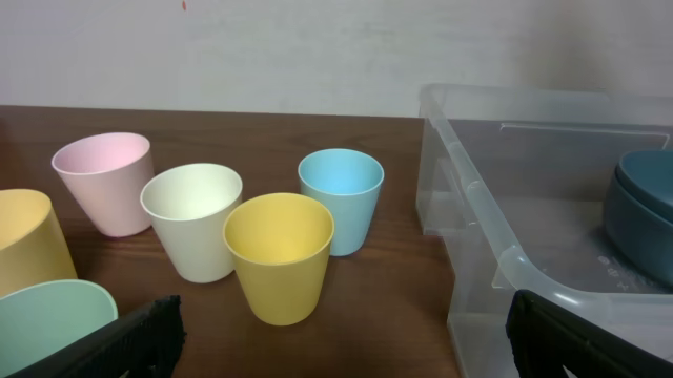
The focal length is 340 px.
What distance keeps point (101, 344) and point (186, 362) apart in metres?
0.21

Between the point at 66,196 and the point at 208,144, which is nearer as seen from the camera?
the point at 66,196

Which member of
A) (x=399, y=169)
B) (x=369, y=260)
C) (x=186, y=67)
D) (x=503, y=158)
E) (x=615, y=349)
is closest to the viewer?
(x=615, y=349)

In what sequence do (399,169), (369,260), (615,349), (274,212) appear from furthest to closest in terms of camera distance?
(399,169) → (369,260) → (274,212) → (615,349)

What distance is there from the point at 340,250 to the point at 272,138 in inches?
10.42

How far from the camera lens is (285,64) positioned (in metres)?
0.55

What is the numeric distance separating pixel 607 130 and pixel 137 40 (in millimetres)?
647

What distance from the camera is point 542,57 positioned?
21.98 inches

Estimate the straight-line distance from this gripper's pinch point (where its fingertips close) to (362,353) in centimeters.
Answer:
18.3

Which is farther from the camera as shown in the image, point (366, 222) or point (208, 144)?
point (208, 144)

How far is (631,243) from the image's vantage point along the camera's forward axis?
1.041 feet

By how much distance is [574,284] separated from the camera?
0.31 m

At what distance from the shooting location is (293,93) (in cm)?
58.2

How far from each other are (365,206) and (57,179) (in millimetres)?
389

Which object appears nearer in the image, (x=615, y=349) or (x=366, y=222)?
(x=615, y=349)

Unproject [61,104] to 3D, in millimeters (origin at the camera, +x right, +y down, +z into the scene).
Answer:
(-475, -146, 578)

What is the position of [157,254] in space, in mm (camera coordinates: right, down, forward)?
(-173, 62, 323)

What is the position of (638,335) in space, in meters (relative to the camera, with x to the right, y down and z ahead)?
(0.125, 0.061, 0.141)

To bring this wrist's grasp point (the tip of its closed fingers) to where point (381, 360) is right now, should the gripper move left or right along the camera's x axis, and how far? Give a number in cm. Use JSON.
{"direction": "right", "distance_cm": 3.2}

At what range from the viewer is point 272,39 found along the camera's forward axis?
1.740ft

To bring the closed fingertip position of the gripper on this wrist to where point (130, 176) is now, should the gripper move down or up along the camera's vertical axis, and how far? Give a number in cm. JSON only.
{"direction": "up", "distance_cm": 4.5}

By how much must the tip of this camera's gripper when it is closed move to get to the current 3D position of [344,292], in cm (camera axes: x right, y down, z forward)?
(0.6, 5.6, 20.3)

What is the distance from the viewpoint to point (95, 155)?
32.4cm

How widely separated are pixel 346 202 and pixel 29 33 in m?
0.59

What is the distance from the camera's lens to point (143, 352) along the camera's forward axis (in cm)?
7.7

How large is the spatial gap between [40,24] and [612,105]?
0.77 meters

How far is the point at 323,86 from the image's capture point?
1.890 feet
